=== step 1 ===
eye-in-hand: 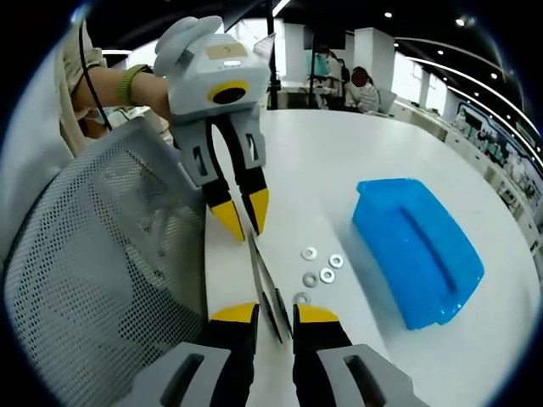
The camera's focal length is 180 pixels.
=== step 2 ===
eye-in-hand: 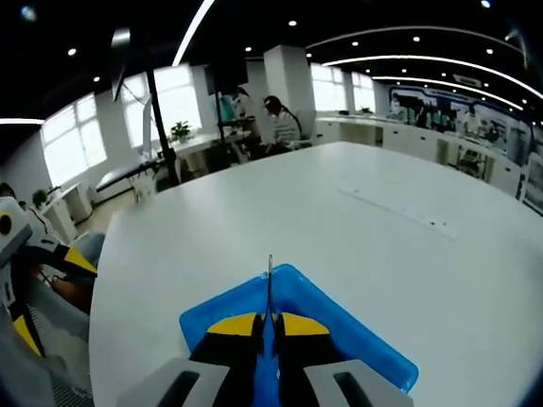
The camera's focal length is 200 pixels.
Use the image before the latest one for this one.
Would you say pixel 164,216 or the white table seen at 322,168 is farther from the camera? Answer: The white table seen at 322,168.
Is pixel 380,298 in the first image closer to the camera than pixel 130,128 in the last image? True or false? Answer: True.
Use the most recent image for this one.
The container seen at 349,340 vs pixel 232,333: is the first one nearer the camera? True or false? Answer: False.
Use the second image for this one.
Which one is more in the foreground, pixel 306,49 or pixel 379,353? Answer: Pixel 379,353.
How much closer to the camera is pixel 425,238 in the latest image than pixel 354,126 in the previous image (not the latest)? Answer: 23.9 cm.
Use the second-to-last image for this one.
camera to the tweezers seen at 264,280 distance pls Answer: 16.2 cm.
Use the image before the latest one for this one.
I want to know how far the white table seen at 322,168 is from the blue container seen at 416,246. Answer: 19.8 cm.
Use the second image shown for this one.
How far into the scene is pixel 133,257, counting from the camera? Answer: 31.1 cm.
